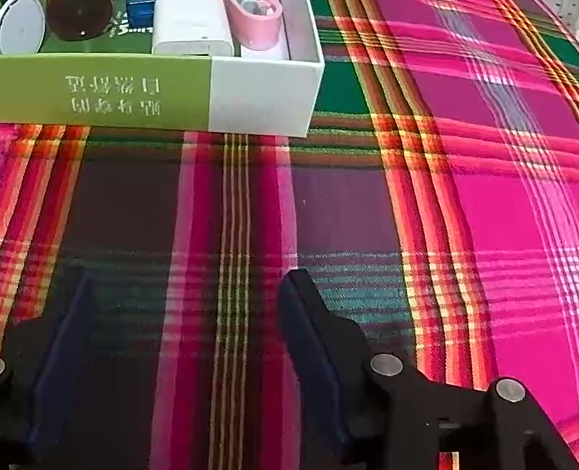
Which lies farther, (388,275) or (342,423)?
(388,275)

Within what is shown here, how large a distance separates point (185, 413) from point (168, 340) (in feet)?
0.071

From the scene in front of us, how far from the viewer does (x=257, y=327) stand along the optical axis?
12.5cm

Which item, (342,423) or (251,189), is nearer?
(342,423)

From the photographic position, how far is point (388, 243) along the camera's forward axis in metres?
0.148

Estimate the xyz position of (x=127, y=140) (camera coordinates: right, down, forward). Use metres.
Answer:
(-0.058, -0.034, 0.150)

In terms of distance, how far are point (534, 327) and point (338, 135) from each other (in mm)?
106

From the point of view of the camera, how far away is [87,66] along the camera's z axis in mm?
123

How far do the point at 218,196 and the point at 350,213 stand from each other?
0.045m

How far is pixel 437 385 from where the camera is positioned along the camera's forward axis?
82 mm

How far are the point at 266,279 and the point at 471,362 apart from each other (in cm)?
7.2

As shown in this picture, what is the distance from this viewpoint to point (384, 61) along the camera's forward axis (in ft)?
0.657

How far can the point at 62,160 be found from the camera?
0.461 feet

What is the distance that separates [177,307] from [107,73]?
0.257 ft

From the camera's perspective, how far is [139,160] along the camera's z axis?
14.7 centimetres

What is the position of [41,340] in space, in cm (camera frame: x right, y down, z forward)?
(-4.8, 2.3, 7.7)

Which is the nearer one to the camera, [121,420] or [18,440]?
[18,440]

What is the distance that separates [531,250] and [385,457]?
12.6 cm

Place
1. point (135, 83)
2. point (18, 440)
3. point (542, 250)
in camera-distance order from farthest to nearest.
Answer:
point (542, 250), point (135, 83), point (18, 440)

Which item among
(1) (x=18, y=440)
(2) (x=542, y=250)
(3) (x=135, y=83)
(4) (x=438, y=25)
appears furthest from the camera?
(4) (x=438, y=25)

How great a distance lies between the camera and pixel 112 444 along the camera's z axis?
100 mm

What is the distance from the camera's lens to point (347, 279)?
139 mm

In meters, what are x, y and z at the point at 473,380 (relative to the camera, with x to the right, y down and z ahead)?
(0.060, 0.047, 0.127)
